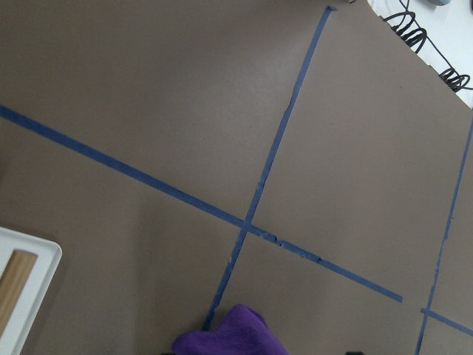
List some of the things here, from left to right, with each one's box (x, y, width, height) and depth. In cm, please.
- white tray: [0, 227, 62, 128]; 31.7 cm
- brown wooden block: [0, 250, 38, 87]; 22.0 cm
- purple cloth: [172, 305, 116, 50]; 37.7 cm

